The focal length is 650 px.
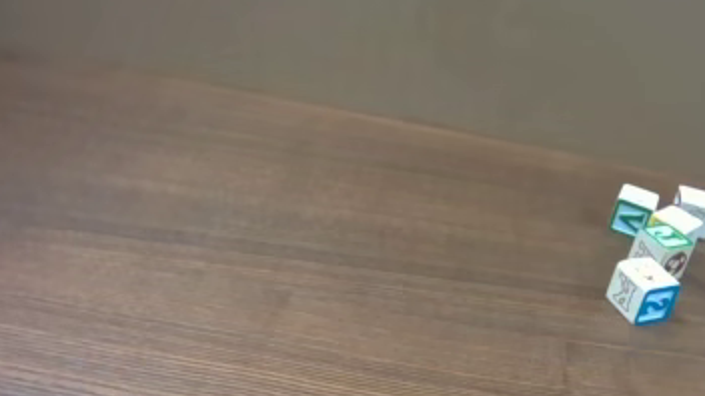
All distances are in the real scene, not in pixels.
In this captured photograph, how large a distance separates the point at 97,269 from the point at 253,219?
101mm

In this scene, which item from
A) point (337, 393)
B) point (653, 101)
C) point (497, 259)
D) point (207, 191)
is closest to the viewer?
point (337, 393)

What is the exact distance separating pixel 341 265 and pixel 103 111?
27.3 cm

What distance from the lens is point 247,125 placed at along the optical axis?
57.7 cm

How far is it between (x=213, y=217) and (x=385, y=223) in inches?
4.51

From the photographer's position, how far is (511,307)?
394 millimetres

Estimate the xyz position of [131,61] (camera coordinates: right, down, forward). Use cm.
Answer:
(-20.3, -12.9, 65.7)

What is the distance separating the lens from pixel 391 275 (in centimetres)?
41.3

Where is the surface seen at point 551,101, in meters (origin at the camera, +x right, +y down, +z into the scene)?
(0.187, -0.091, 0.590)

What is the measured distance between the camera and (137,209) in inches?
17.75

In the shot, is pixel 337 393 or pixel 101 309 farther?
pixel 101 309

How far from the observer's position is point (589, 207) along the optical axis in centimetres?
51.5

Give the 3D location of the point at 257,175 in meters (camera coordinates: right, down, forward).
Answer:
(-0.068, -0.017, 0.507)

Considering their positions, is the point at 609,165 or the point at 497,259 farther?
the point at 609,165

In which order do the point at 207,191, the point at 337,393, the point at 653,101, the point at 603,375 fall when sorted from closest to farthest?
the point at 337,393, the point at 603,375, the point at 207,191, the point at 653,101

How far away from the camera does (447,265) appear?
1.401ft

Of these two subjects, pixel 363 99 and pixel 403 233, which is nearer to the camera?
pixel 403 233

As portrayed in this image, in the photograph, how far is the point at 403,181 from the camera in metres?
0.52

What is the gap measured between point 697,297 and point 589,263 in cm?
7.8

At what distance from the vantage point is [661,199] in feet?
1.77

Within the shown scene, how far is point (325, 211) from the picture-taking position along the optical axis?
1.542ft

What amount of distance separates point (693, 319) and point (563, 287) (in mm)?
89

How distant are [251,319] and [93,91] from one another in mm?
327
